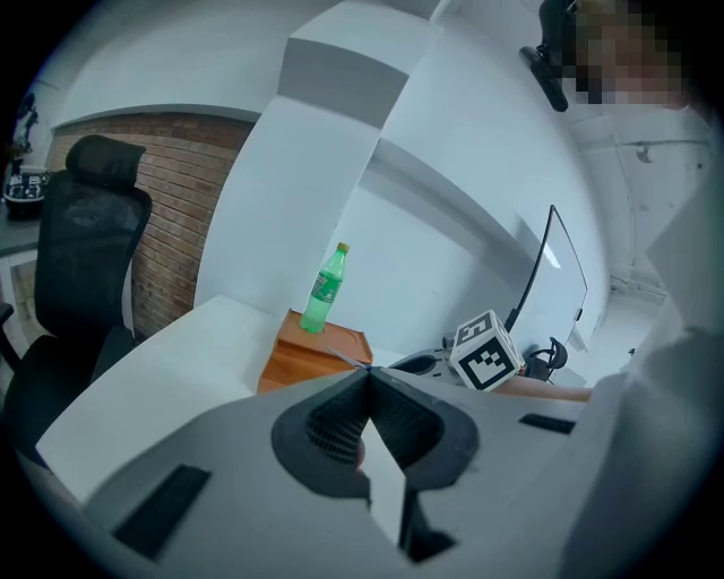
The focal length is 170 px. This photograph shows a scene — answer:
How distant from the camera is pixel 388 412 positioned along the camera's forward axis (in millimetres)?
84

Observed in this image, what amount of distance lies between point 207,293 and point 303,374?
472mm

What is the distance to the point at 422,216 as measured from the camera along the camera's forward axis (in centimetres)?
73.2

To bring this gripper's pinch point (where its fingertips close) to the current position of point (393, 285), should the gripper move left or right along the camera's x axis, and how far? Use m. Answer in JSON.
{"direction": "right", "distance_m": 0.128}

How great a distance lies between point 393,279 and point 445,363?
586 millimetres

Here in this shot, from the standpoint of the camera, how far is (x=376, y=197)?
0.68 metres

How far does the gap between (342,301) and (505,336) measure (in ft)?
2.16

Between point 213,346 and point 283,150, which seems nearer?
point 213,346

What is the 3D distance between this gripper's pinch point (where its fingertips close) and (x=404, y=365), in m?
0.18

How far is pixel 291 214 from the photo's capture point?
47.9 centimetres

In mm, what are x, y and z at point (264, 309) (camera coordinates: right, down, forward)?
(-342, 77, 532)

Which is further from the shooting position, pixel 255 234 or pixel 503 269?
pixel 503 269

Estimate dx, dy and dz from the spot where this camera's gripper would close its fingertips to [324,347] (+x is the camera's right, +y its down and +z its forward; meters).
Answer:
(-0.105, 0.094, 0.283)

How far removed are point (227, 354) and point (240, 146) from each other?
83.6 centimetres

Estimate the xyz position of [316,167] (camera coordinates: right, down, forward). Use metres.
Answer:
(-0.149, -0.370, 0.456)

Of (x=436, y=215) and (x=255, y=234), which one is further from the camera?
(x=436, y=215)

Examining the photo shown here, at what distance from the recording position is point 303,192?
0.47 meters

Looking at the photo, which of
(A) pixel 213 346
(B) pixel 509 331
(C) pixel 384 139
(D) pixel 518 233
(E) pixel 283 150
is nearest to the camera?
(A) pixel 213 346

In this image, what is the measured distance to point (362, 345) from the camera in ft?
1.57

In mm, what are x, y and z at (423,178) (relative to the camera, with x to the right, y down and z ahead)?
(253, -465, 634)

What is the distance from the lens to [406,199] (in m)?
0.70

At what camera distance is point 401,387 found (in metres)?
0.08

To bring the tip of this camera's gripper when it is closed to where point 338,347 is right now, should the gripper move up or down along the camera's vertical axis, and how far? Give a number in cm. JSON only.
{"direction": "down", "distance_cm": 10.3}

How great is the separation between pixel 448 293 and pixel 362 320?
481mm

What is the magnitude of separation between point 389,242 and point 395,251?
49 mm

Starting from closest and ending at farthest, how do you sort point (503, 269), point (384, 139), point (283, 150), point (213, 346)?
1. point (213, 346)
2. point (283, 150)
3. point (384, 139)
4. point (503, 269)

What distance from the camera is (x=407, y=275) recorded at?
79.2 cm
